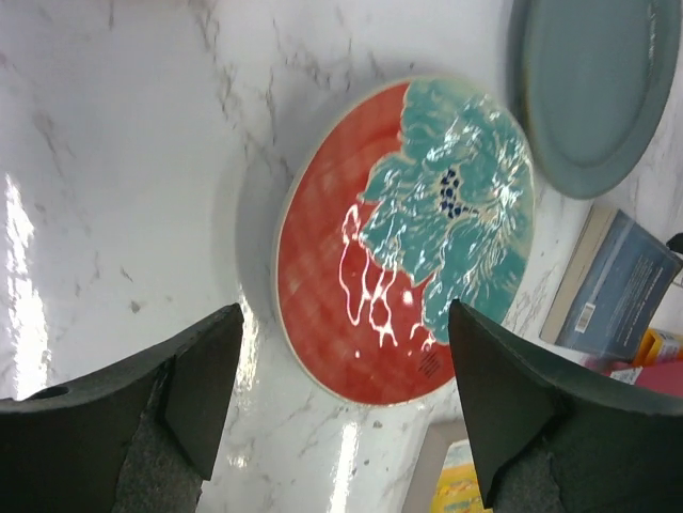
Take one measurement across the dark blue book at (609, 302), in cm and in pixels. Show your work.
Actual span ≈ 14.7 cm
Edge pixels: (589, 354), (641, 226)
Span in the image = √((641 - 589)² + (354 - 226)²) = 138 px
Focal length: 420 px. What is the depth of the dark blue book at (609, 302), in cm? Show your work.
Distance from the camera = focal length · actual span / span in the image = 420 · 14.7 / 138 = 44.7 cm
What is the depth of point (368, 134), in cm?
23.3
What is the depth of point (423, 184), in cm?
27.6
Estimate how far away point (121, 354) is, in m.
0.213
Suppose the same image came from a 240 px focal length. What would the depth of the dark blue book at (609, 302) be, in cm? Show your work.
Distance from the camera = focal length · actual span / span in the image = 240 · 14.7 / 138 = 25.6 cm
